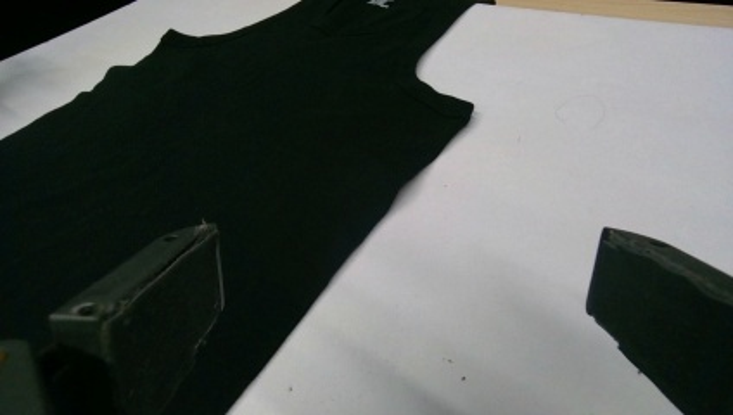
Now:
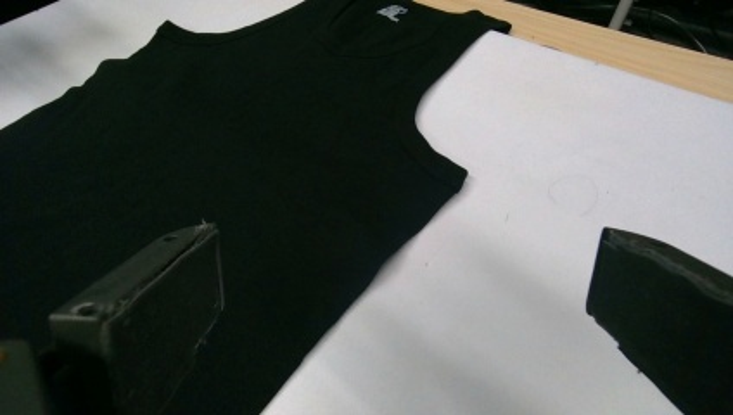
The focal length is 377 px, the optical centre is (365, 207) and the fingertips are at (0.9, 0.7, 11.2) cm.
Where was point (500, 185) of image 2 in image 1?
[508, 114]
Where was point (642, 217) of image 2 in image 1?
[650, 122]
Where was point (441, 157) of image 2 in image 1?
[446, 97]
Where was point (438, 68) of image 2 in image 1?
[433, 34]
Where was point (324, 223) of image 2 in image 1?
[336, 162]
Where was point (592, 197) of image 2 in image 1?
[599, 113]
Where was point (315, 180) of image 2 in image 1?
[323, 130]
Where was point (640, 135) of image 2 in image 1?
[636, 61]
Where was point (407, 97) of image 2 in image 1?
[406, 58]
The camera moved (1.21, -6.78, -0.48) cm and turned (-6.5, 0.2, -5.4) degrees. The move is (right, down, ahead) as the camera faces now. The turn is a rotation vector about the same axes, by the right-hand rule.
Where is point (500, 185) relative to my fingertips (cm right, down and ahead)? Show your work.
Same point in image 1: (508, 114)
Lens distortion: small
Without the rotation = (508, 114) rotated by (6.5, -0.2, 5.4) degrees = (522, 82)
Disparity in y = 82 - 185 = -103 px
Pixels from centre = 82 - 207 = -125 px
Depth = (focal length * move down - pixels from centre * move ahead) / disparity = (377 * (-6.78) - (-125) * (-0.48)) / (-103) = (-2556.06 - 60) / (-103) = -2616.06 / (-103) = 25.4 cm
Right of the camera = (x - centre x) * depth / focal length = (500 - 365) * 25.4 / 377 = 9.1 cm
Down from the camera = (y - centre y) * depth / focal length = (185 - 207) * 25.4 / 377 = -1.5 cm
Offset = (right, down, depth) - fingertips = (9.1, -1.5, 25.4) - (0.9, 0.7, 11.2) = (8.2, -2.2, 14.2) cm
If I closed now, would that point be between the fingertips? no
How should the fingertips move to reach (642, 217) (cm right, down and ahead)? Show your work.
Same point in image 1: (650, 122)
Lens distortion: small
Without the rotation = (650, 122) rotated by (6.5, -0.2, 5.4) degrees = (665, 104)
Disparity in y = 104 - 217 = -113 px
Pixels from centre = 104 - 207 = -103 px
Depth = (focal length * move down - pixels from centre * move ahead) / disparity = (377 * (-6.78) - (-103) * (-0.48)) / (-113) = (-2556.06 - 49.44) / (-113) = -2605.5 / (-113) = 23.1 cm
Right of the camera = (x - centre x) * depth / focal length = (642 - 365) * 23.1 / 377 = 17.0 cm
Down from the camera = (y - centre y) * depth / focal length = (217 - 207) * 23.1 / 377 = 0.6 cm
Offset = (right, down, depth) - fingertips = (17.0, 0.6, 23.1) - (0.9, 0.7, 11.2) = (16.1, -0.1, 11.9) cm
If I closed now, would that point be between the fingertips? no
